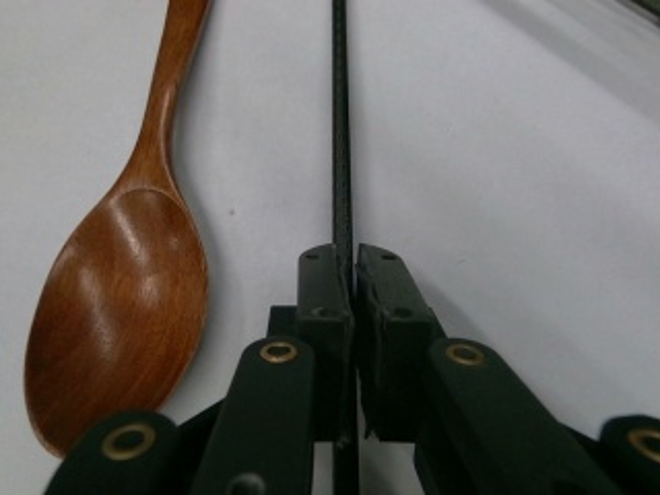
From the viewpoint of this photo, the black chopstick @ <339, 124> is 12.9 centimetres away.
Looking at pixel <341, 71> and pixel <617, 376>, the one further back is pixel <341, 71>.
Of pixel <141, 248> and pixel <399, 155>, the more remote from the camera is pixel <399, 155>.
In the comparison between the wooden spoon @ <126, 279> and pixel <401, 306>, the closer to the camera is pixel <401, 306>.
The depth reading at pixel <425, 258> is 11.9 centimetres.
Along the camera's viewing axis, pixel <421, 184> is 12.6 centimetres out.
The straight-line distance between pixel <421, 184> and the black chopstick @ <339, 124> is 2.9 centimetres.
